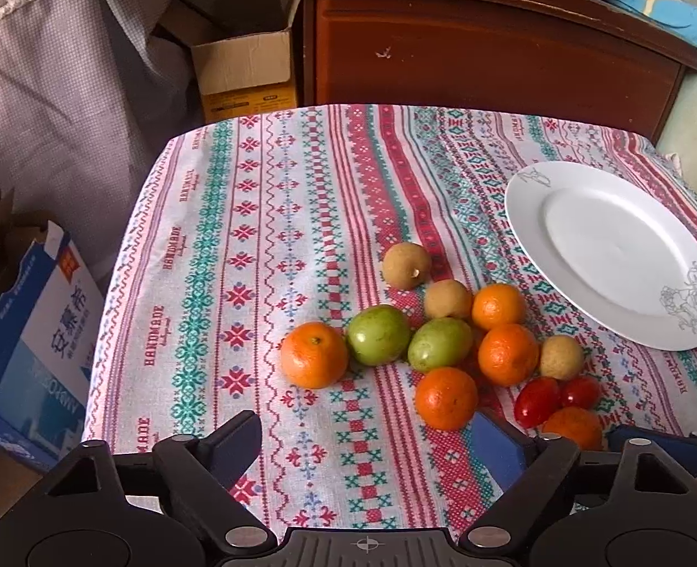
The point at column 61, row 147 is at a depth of 395 mm.
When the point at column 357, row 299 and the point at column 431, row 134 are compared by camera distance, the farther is the point at column 431, row 134.
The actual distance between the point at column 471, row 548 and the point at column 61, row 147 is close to 545 mm.
